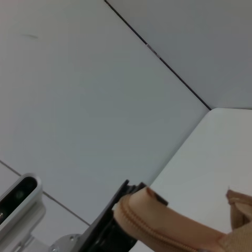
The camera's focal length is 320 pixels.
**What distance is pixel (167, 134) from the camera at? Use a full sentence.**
In this image, the depth of pixel (167, 134) is roughly 78.0 centimeters.

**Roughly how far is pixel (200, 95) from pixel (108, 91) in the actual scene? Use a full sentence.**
The direct distance between pixel (200, 95) and pixel (108, 91) works out to 22.3 centimeters.

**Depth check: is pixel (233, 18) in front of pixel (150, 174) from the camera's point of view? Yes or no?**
Yes

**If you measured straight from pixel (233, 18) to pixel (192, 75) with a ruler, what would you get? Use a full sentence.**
From pixel (233, 18) to pixel (192, 75) it is 24.4 centimeters.

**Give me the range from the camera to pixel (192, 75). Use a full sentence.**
The picture puts pixel (192, 75) at a depth of 71.8 centimeters.

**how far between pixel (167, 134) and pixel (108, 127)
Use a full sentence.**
Between pixel (167, 134) and pixel (108, 127), the distance is 15.1 centimeters.

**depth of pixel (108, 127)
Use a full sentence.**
From the look of it, pixel (108, 127) is 72.9 centimeters from the camera.

